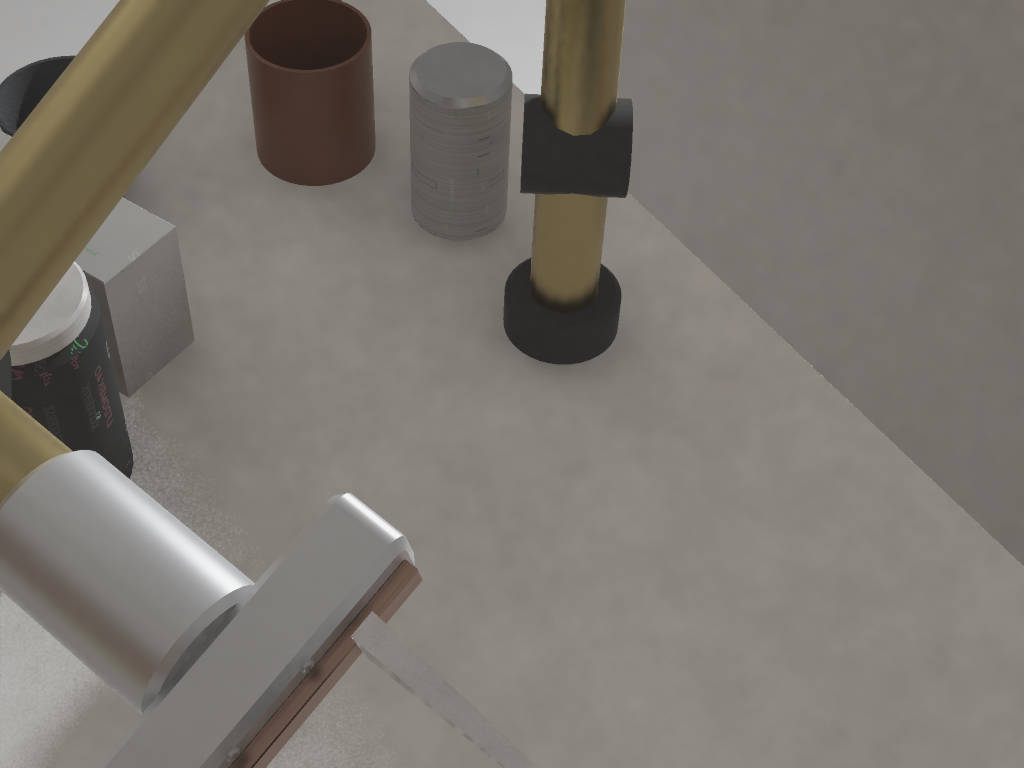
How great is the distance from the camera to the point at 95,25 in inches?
103.26

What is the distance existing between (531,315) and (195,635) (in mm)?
539

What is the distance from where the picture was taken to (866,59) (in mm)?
1275

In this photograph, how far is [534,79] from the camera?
2.570 metres

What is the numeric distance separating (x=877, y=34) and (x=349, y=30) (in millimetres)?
421

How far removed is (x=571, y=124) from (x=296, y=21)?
305mm

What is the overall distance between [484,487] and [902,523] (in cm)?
24.8

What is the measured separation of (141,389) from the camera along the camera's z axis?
997 mm

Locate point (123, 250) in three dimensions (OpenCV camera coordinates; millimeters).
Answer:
(-226, -78, 934)

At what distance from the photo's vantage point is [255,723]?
1.595ft

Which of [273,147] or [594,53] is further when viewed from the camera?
[273,147]

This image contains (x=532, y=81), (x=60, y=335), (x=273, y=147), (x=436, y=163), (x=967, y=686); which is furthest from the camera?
(x=532, y=81)

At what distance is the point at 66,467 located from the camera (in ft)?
1.684

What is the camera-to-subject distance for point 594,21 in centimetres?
86.2

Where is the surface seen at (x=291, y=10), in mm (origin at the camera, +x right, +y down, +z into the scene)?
(-152, -258, 1110)

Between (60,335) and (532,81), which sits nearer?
(60,335)

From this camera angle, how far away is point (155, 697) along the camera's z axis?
49.2cm
